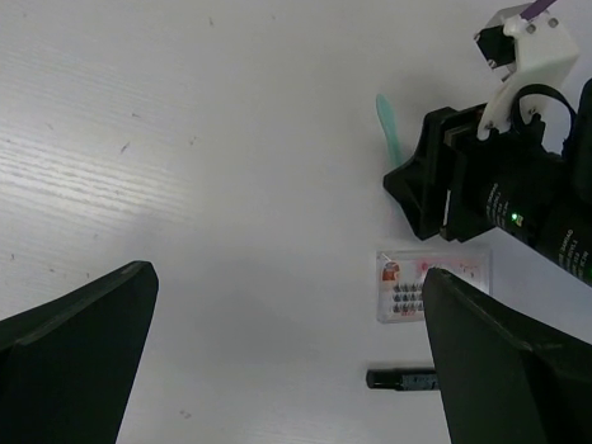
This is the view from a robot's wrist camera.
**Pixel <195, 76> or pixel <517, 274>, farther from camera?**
Pixel <517, 274>

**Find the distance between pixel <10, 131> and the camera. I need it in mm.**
354 mm

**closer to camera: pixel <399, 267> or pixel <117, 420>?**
Pixel <117, 420>

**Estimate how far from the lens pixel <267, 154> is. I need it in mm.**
409 mm

